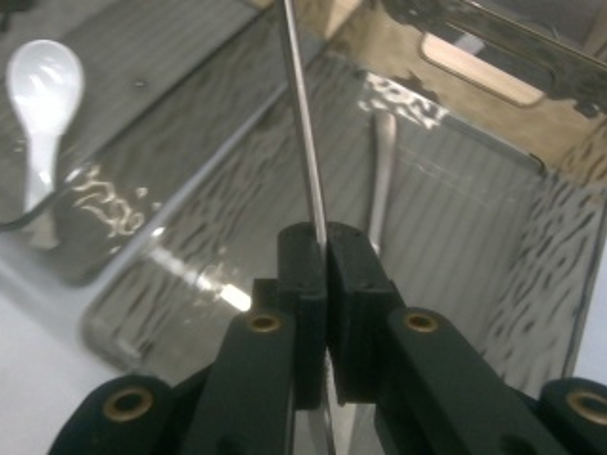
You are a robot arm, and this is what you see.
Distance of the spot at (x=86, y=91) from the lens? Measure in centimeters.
The distance from the camera to the spot at (x=86, y=91) is 26.7 cm.
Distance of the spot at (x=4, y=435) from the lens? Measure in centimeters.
The distance from the camera to the spot at (x=4, y=435) is 17.9 cm.
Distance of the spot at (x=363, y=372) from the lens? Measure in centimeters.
The distance from the camera to the spot at (x=363, y=372) is 7.9 cm.
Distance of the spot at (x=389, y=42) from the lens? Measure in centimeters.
The distance from the camera to the spot at (x=389, y=42) is 29.3 cm.
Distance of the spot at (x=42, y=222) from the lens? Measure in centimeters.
The distance from the camera to the spot at (x=42, y=222) is 15.5 cm.
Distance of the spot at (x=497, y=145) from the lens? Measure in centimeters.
The distance from the camera to the spot at (x=497, y=145) is 29.6 cm.
